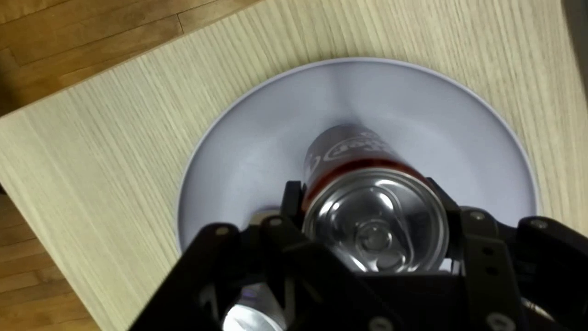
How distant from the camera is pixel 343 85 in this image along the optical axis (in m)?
0.224

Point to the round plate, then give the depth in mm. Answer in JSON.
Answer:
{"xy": [482, 151], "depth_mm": 233}

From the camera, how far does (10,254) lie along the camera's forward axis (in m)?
1.186

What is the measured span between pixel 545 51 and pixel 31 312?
5.555 ft

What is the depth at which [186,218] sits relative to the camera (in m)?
0.257

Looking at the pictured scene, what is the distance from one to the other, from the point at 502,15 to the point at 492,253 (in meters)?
0.184

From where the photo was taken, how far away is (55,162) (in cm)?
26.3

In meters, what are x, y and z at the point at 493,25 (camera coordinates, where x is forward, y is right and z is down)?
(0.214, 0.125, -0.087)

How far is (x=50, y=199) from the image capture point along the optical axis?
274 mm

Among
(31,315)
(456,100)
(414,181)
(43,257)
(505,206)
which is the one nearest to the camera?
(414,181)

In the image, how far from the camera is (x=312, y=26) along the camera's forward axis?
0.221 meters

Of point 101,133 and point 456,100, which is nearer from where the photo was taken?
point 456,100

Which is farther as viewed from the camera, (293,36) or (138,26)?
(138,26)

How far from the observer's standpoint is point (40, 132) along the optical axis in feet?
0.840

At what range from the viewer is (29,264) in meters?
1.193

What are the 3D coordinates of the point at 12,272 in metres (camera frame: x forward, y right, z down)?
(1.211, -1.029, 0.399)

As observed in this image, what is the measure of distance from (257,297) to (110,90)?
0.182m

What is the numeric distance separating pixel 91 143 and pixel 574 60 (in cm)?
34.3
